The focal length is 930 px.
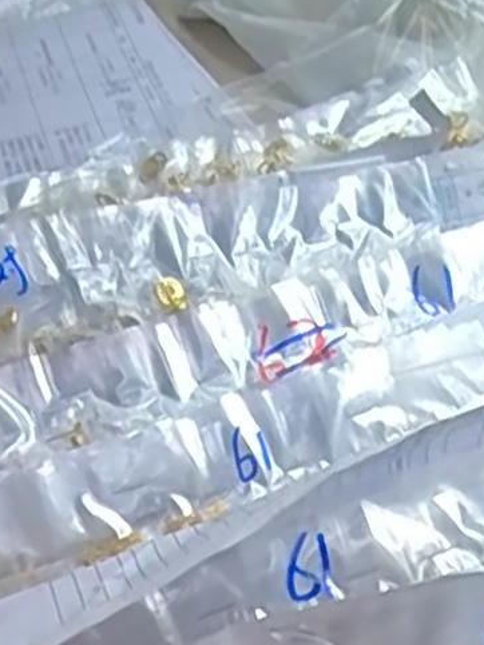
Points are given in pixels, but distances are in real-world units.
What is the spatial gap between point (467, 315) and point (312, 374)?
0.213 ft

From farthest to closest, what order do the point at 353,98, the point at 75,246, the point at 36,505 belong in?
the point at 353,98 > the point at 75,246 > the point at 36,505

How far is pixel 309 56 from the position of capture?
0.455m

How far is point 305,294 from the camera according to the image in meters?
0.369

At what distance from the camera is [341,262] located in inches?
15.13

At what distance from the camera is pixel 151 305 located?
0.368m

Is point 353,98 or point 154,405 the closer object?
point 154,405

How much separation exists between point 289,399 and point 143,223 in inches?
4.31

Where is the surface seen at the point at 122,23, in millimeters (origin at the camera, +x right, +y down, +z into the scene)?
(-70, -175, 538)

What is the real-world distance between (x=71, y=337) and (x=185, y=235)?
67 millimetres

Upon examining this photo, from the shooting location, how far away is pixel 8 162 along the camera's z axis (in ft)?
1.491

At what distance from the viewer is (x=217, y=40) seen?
52.9cm

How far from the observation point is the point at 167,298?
0.369 m

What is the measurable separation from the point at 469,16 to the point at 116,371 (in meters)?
0.260

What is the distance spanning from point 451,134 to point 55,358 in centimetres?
19.9

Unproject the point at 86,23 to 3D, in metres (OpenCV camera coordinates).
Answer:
(-0.090, -0.174, 0.536)

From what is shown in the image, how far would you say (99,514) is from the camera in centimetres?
30.5

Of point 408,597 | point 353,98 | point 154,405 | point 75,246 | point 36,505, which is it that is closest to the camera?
point 408,597

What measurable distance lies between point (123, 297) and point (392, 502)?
13.9 cm

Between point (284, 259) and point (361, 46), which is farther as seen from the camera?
point (361, 46)

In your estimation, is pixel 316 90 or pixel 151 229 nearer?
pixel 151 229

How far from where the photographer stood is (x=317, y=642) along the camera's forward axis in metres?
0.248

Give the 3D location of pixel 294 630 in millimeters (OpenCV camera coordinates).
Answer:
(14, 81, 245)
